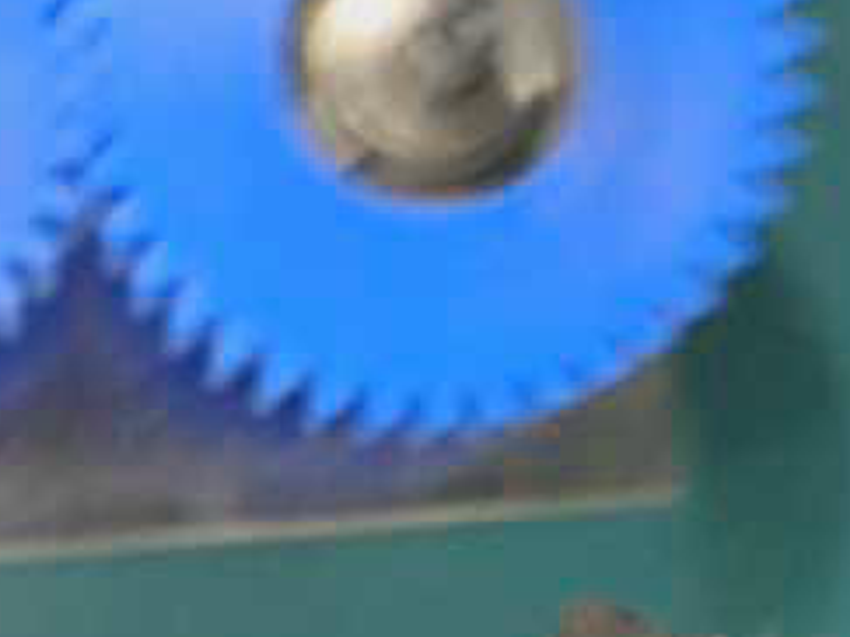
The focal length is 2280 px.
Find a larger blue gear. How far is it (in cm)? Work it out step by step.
Location: (418, 316)
Edge pixels: (89, 87), (809, 87)
Span in pixels = 809 − 89 = 720 px
Physical span ≈ 8.4 cm
Distance = focal length × physical span / span in pixels = 2280 × 8.4 / 720 = 26.6 cm
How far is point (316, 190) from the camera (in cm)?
26.1
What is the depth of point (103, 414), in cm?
30.3
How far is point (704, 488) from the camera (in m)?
0.33
